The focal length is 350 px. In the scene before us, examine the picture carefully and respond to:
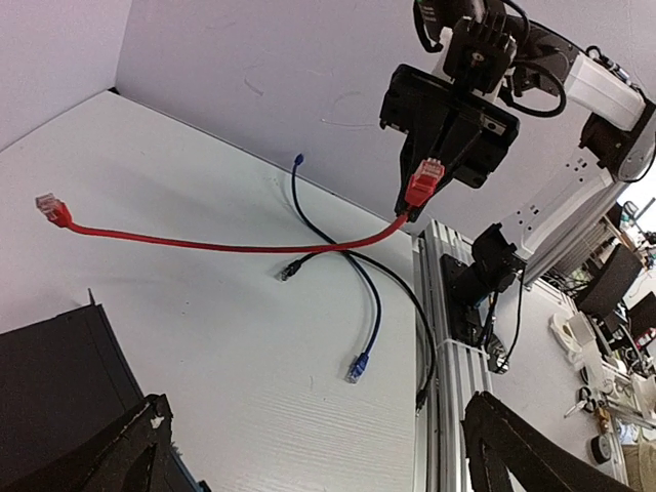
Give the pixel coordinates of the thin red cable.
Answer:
(205, 246)

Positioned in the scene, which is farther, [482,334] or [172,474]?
[482,334]

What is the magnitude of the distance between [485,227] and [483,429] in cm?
71.5

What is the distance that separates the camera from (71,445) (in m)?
0.188

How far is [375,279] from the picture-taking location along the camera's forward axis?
0.548 metres

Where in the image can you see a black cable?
(410,293)

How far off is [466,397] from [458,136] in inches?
15.25

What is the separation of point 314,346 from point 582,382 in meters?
0.675

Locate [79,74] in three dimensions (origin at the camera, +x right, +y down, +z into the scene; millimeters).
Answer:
(-432, -300, 480)

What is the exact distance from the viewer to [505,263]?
0.483 m

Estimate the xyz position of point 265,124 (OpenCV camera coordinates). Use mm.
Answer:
(-99, -219, 633)

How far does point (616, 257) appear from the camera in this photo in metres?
1.265

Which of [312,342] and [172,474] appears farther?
[312,342]

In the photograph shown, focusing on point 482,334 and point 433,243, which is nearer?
point 482,334

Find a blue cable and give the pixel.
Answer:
(377, 309)

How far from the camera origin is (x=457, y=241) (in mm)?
722

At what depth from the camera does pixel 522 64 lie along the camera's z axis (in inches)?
9.74

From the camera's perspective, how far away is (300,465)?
0.299 m

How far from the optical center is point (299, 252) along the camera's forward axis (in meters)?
0.505

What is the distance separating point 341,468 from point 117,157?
53.1cm
